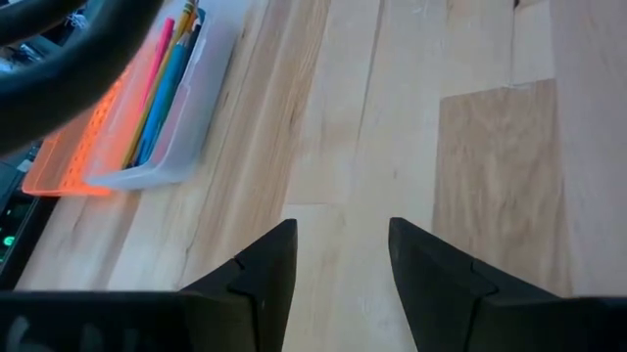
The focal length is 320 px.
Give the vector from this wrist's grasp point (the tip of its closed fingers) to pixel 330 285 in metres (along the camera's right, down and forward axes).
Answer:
(-0.003, 0.033, 0.046)

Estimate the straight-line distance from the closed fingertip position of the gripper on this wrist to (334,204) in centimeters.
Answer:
6.3

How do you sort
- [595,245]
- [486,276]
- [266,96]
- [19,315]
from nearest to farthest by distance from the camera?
1. [19,315]
2. [486,276]
3. [595,245]
4. [266,96]

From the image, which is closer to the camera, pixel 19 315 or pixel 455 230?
pixel 19 315

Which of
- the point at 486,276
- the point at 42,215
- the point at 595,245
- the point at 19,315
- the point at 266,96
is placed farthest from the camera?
the point at 42,215

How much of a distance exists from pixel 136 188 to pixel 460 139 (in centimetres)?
27.4

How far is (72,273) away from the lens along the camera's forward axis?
0.32m

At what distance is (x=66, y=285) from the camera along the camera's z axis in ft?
1.03

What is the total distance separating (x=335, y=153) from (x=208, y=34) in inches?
6.79

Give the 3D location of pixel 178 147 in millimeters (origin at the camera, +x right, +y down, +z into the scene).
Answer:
(-104, -24, 241)

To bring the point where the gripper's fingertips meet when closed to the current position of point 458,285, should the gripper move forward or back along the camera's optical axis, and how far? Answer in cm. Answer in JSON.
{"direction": "back", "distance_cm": 4.6}

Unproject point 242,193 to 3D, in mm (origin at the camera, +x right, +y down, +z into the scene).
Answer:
(-50, 10, 219)

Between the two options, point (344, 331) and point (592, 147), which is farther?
point (344, 331)

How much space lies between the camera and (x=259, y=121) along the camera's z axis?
24.0 centimetres

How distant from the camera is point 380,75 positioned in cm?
19.0

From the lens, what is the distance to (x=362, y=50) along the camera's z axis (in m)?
0.21

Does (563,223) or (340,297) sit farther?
(340,297)

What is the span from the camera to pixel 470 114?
0.490 ft

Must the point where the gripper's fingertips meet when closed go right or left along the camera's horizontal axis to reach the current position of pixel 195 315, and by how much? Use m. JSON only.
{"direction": "left", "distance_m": 0.023}

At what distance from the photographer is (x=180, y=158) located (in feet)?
0.80

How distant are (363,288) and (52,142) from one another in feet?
1.41

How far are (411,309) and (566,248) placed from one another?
68mm

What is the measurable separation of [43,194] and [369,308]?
15.43 inches

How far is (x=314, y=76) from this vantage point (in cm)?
22.4

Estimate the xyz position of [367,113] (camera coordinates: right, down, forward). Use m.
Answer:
(0.030, -0.038, 0.184)

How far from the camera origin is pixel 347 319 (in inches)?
5.68

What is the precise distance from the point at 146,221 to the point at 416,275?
0.26 m
